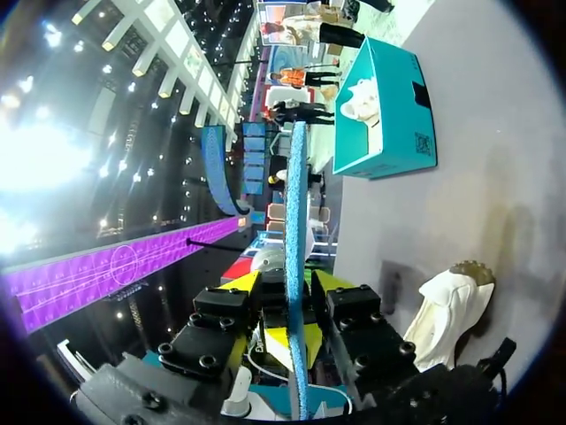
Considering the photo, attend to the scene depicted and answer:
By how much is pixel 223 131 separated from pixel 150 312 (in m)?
7.585

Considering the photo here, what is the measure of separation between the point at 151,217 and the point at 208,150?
11.472 feet

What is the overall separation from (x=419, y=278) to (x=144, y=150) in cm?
646.8

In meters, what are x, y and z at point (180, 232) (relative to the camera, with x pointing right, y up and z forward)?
(-4.188, -1.133, 6.491)

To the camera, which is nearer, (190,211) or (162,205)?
(162,205)

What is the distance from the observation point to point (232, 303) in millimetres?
74

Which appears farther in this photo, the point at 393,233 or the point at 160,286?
the point at 160,286

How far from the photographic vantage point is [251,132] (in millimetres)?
7573

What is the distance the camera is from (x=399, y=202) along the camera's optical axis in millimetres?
435

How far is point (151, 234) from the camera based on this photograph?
16.995ft

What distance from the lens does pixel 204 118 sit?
649.6cm

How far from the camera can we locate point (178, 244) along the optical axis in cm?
646.9

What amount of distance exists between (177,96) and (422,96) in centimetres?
720.9

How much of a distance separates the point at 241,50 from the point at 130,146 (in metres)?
6.903

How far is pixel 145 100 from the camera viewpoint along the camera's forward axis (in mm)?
3805

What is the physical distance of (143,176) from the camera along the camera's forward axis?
180.35 inches

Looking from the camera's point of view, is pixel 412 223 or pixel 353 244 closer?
pixel 412 223

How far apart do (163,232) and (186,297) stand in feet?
9.292

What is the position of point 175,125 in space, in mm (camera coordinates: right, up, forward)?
(-3922, 2752, 5336)

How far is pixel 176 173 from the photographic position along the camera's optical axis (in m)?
5.936

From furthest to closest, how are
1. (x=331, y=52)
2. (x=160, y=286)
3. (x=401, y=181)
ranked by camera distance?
(x=160, y=286) > (x=331, y=52) > (x=401, y=181)

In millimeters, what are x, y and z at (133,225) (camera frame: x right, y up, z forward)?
(-4825, -684, 4427)

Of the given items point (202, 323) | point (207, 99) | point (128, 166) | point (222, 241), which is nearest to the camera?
point (202, 323)
